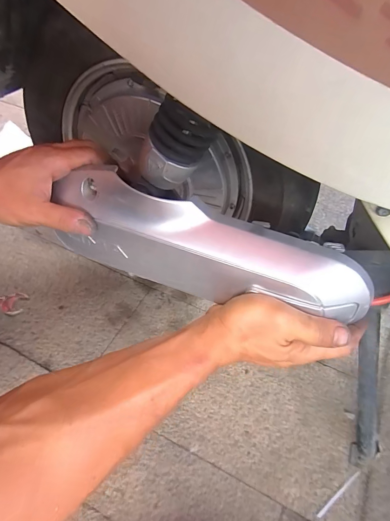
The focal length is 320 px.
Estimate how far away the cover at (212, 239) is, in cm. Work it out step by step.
Edge pixels: (52, 193), (367, 313)
True size ≈ 29.9 cm
Apparent size = √((367 - 52)² + (313 - 193)²) = 337 px
Distance from the camera = focal length · true size / apparent size = 320 · 29.9 / 337 = 28.4 cm
